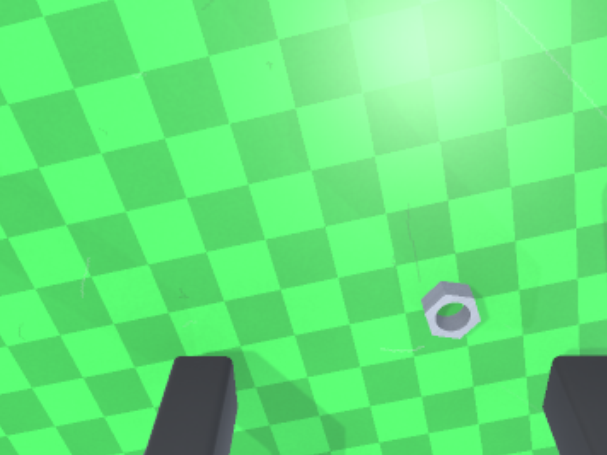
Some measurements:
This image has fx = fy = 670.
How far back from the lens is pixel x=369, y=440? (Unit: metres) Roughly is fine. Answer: 0.15 m
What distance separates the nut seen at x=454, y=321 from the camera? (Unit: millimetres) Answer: 130 mm
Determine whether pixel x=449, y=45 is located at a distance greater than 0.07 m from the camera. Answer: yes
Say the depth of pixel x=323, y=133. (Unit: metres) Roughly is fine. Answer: 0.11 m
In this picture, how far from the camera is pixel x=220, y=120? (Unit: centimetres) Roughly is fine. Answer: 11 cm
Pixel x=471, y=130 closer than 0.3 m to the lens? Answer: yes
